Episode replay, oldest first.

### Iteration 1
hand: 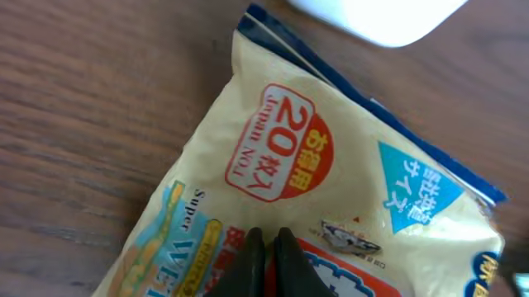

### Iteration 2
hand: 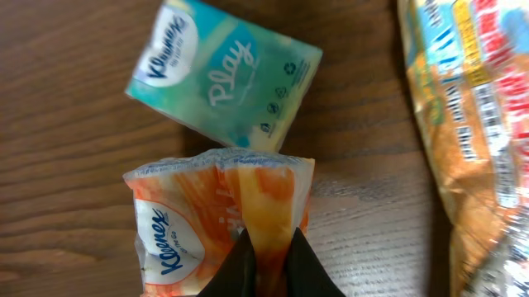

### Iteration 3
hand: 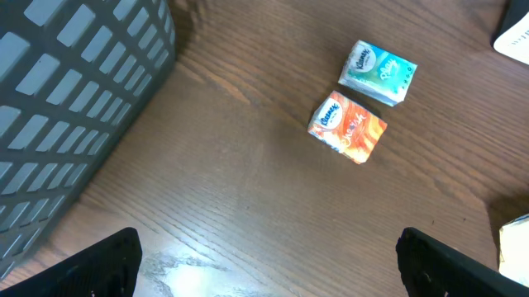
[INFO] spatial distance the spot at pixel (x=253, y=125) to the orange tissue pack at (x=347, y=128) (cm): 10.9
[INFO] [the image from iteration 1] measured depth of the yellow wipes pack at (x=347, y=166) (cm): 9.5
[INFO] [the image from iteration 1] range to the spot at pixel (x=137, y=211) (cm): 10.1
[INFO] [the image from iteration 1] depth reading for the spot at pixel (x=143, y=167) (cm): 10.5
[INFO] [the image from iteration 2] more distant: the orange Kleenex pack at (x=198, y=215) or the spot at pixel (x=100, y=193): spot at pixel (x=100, y=193)
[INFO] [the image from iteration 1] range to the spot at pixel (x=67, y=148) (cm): 9.7
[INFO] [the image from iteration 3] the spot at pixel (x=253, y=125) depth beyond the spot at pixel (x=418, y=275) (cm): 24.2
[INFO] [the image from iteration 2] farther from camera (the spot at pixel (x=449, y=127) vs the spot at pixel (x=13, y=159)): spot at pixel (x=13, y=159)
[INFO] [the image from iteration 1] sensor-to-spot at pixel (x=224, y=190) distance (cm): 8.8
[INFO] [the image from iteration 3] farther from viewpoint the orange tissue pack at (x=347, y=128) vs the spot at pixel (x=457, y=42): spot at pixel (x=457, y=42)
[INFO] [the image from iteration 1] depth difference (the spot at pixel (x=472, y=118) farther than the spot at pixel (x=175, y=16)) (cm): 5.6
